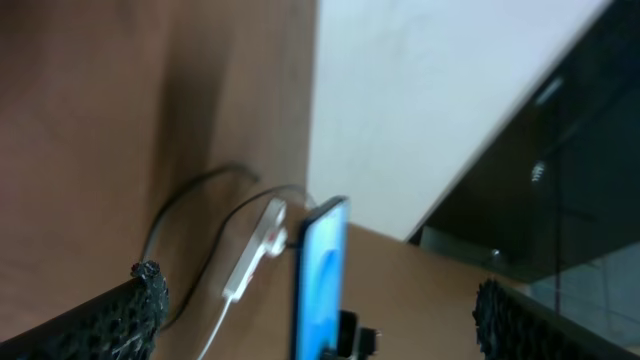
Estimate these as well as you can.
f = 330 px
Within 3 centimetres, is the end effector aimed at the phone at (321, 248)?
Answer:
No.
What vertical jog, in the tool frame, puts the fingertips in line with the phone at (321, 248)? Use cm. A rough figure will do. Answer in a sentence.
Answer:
Go 4 centimetres down.
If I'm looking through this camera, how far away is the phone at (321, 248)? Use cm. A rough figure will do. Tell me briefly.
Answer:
19 centimetres, roughly.
